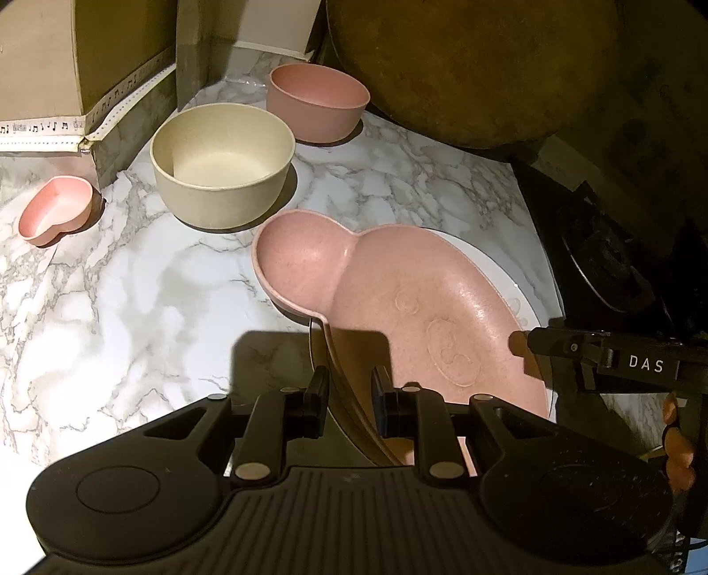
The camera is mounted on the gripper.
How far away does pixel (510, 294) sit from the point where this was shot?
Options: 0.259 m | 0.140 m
0.259 m
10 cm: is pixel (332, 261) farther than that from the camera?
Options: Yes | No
Yes
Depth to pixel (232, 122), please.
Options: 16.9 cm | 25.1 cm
25.1 cm
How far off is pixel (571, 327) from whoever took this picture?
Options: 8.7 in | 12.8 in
12.8 in
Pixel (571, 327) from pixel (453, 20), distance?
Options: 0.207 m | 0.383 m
0.383 m
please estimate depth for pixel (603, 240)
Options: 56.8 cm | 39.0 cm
39.0 cm
